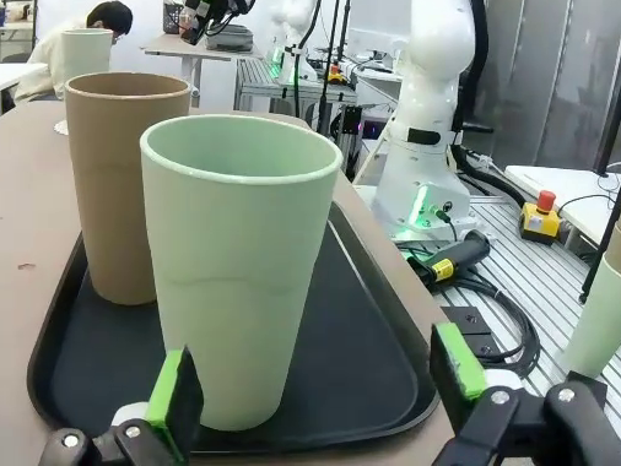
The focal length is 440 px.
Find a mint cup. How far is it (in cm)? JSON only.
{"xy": [238, 187], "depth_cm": 15.1}
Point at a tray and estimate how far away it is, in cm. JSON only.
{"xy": [358, 386], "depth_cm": 26.6}
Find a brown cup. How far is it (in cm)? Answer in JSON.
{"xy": [111, 107], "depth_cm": 23.4}
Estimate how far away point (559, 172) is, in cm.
109.3
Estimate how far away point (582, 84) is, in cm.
275.1
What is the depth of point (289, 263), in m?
0.18
